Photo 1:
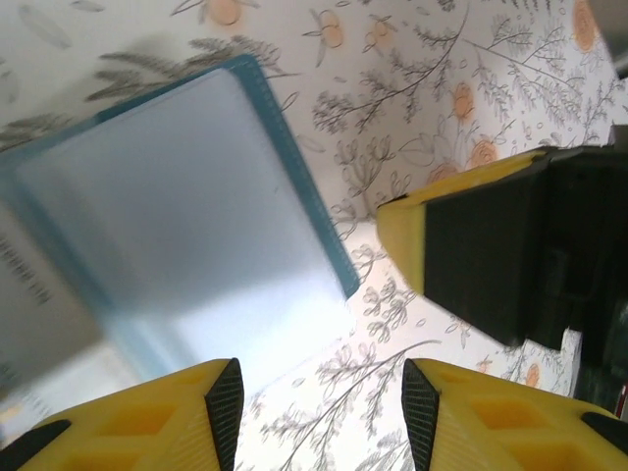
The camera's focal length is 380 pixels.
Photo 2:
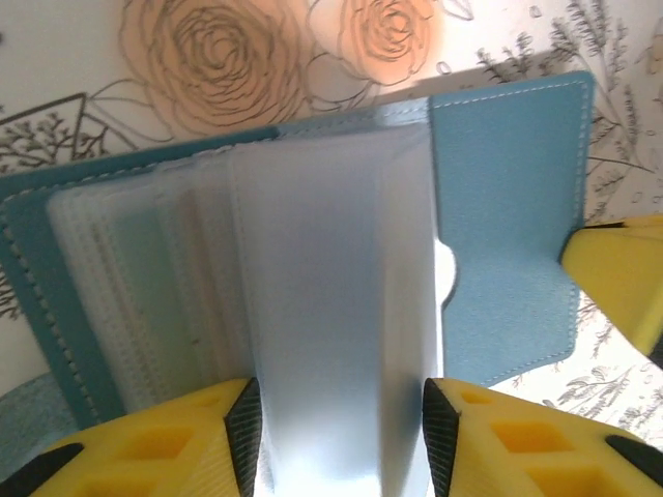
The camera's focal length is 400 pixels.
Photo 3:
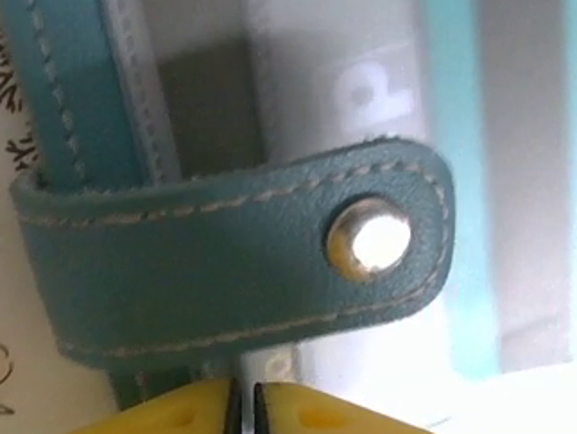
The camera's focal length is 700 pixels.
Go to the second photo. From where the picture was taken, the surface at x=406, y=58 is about 10.4 cm away.
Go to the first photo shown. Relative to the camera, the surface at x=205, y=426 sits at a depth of 6.8 cm.
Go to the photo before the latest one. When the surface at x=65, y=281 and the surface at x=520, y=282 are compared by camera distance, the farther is the surface at x=520, y=282.
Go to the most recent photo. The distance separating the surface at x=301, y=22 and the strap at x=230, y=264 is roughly 3.0 cm.
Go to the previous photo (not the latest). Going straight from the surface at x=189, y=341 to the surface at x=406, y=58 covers 8.9 cm.
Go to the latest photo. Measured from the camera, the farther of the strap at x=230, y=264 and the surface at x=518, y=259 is the surface at x=518, y=259.
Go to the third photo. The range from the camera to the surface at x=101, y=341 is 7.5 cm.
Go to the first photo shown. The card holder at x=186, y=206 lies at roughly 12.2 cm from the camera.
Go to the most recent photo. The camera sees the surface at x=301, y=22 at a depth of 8.1 cm.
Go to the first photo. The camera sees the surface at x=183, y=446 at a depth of 5.9 cm.
